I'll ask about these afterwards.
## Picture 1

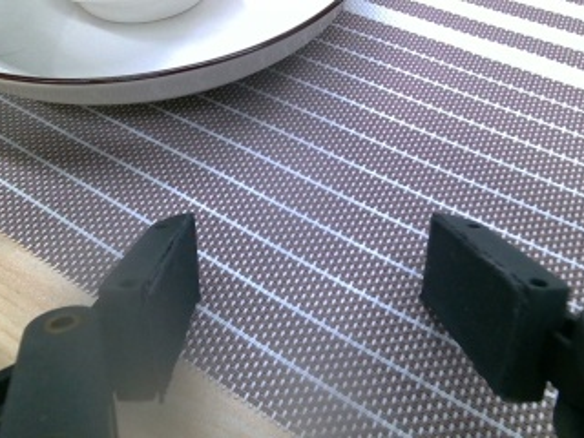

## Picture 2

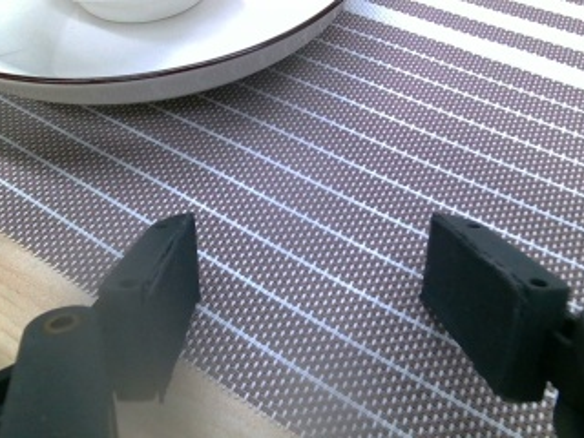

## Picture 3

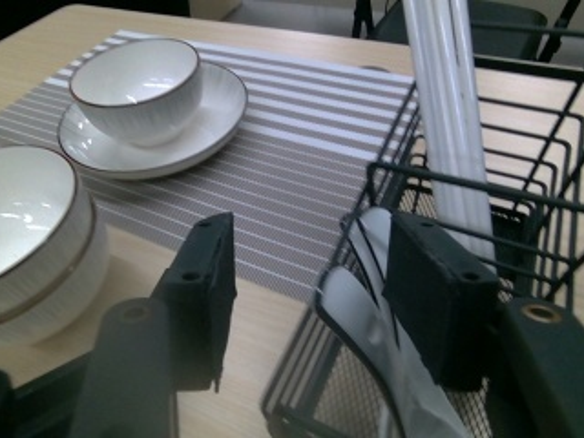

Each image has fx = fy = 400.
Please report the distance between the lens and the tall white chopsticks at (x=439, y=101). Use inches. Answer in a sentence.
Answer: The range from the camera to the tall white chopsticks at (x=439, y=101) is 7.7 in.
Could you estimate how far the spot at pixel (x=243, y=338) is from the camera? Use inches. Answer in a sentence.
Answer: The distance from the camera to the spot at pixel (x=243, y=338) is 9.9 in.
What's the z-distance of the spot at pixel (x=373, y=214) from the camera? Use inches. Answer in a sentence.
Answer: The range from the camera to the spot at pixel (x=373, y=214) is 6.3 in.
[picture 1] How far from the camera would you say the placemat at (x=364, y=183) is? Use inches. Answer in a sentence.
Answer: The camera sees the placemat at (x=364, y=183) at a depth of 5.0 in.
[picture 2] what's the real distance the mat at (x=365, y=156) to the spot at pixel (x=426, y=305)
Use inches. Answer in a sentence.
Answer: The spot at pixel (x=426, y=305) lies at a distance from the mat at (x=365, y=156) of about 2.0 in.
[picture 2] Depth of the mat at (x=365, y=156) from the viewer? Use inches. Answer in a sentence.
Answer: The distance from the camera to the mat at (x=365, y=156) is 5.2 in.
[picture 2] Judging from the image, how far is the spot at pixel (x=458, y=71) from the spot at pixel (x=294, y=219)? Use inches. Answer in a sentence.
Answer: The spot at pixel (x=458, y=71) and the spot at pixel (x=294, y=219) sit about 3.6 in from each other.
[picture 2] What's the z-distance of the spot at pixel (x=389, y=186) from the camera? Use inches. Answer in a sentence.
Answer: The spot at pixel (x=389, y=186) has a depth from the camera of 5.0 in.
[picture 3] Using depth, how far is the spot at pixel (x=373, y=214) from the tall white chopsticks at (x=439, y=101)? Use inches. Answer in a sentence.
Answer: Measured point to point, the spot at pixel (x=373, y=214) and the tall white chopsticks at (x=439, y=101) are 3.0 in apart.
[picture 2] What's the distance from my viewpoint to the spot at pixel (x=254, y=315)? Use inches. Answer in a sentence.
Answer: The distance from the camera to the spot at pixel (x=254, y=315) is 4.1 in.
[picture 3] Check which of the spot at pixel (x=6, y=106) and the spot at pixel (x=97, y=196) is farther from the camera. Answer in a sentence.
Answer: Of the spot at pixel (x=6, y=106) and the spot at pixel (x=97, y=196), the camera is farther from the spot at pixel (x=6, y=106).
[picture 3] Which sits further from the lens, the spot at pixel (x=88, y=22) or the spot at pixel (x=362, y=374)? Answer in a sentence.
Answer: In terms of distance to the camera, between the spot at pixel (x=362, y=374) and the spot at pixel (x=88, y=22) the larger belongs to the spot at pixel (x=88, y=22).
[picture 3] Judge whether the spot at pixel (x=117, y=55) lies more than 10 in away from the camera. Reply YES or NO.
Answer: YES.
